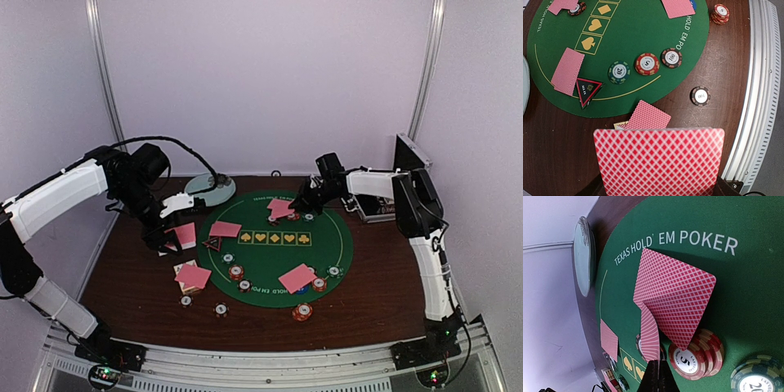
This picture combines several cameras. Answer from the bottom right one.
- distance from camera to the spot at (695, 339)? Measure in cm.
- It's about 9.8 cm away.
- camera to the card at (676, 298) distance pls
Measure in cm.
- It's roughly 10.7 cm from the lens.
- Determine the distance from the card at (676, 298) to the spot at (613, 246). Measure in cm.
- I get 13.8 cm.
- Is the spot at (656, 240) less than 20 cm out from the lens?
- yes
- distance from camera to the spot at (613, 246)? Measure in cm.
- The depth is 19.3 cm.
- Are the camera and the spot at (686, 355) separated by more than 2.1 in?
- yes
